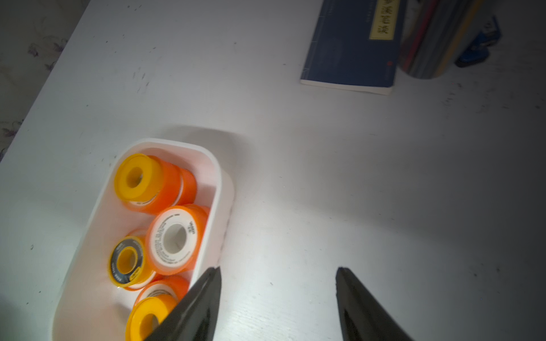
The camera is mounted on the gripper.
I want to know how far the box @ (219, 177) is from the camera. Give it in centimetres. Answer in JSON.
{"value_cm": 21.5}

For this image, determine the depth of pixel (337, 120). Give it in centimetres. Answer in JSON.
{"value_cm": 27.4}

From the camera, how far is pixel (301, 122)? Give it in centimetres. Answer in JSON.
{"value_cm": 28.4}

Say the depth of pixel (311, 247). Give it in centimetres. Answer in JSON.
{"value_cm": 23.7}

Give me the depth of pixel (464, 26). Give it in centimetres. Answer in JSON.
{"value_cm": 20.0}

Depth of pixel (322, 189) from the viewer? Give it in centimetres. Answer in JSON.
{"value_cm": 25.3}

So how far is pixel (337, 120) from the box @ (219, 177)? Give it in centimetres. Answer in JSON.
{"value_cm": 17.8}

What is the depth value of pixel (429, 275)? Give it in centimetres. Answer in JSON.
{"value_cm": 20.8}

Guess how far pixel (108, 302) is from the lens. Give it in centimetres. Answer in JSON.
{"value_cm": 25.1}

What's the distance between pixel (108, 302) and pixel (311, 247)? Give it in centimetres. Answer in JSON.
{"value_cm": 27.5}

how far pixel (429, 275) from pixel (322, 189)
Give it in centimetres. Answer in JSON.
{"value_cm": 14.2}

